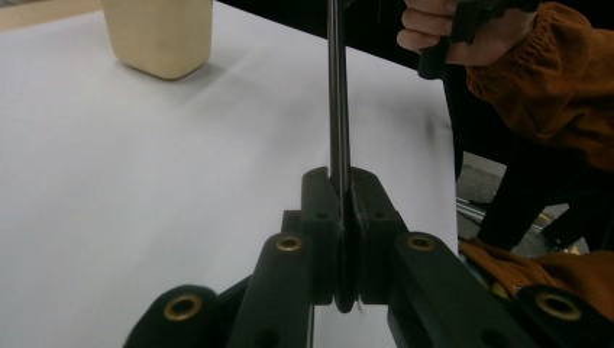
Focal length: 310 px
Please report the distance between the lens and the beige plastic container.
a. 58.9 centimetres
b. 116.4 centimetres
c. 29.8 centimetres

c

